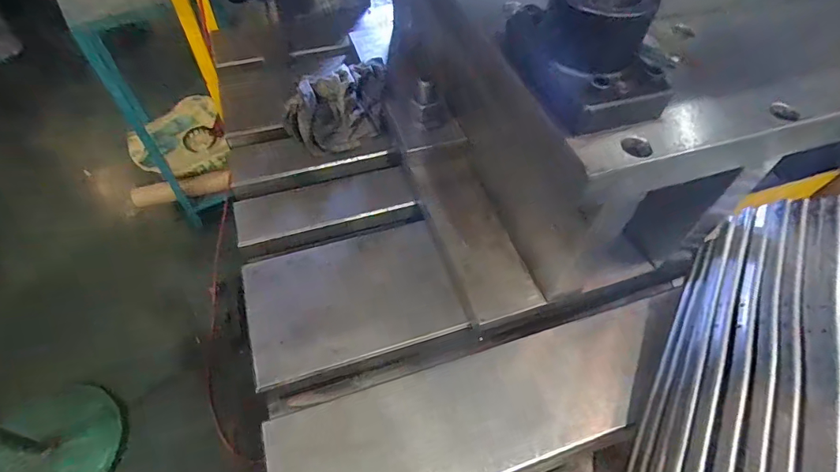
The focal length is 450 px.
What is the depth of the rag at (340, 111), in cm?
64.0
